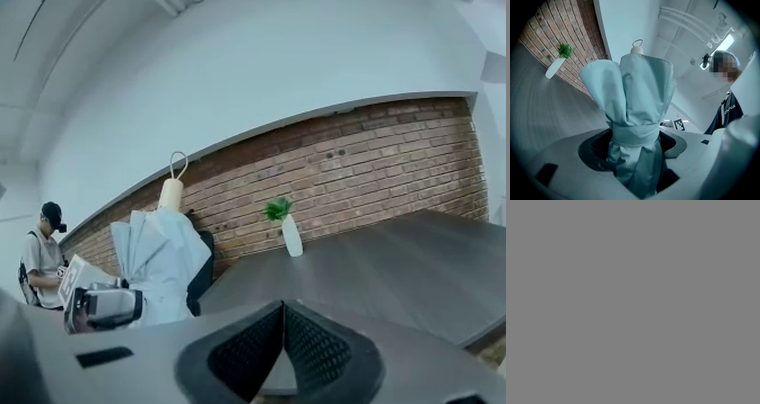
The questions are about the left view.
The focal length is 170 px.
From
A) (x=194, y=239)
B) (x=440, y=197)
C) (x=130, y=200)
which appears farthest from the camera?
(x=130, y=200)

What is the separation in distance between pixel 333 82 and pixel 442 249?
889 mm

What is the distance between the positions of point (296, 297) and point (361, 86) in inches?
39.90

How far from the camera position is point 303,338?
0.072 metres

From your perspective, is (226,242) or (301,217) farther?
(226,242)

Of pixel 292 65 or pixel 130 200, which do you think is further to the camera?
pixel 130 200

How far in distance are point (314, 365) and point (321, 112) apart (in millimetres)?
979

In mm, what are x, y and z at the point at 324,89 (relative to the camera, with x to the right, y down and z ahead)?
(340, -586, 741)

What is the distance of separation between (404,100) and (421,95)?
11.5 centimetres

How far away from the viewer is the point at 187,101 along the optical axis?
3.221 feet

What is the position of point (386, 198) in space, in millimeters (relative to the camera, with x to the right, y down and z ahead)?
(749, -33, 783)

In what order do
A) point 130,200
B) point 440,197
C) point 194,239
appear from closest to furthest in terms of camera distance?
point 194,239, point 440,197, point 130,200

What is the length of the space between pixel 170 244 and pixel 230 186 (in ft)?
3.037

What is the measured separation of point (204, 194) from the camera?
1144 mm

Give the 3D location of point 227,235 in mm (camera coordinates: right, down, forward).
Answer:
(-169, 219, 1106)

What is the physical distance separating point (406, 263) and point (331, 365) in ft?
1.740

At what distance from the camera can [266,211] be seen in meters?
0.769

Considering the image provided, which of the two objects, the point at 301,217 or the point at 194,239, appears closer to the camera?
the point at 194,239

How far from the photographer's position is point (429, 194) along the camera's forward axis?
2.253 ft

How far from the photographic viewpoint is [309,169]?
0.921 metres

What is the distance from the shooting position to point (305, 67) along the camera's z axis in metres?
0.761

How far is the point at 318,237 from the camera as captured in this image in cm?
91.6

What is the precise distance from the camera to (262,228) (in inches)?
40.47
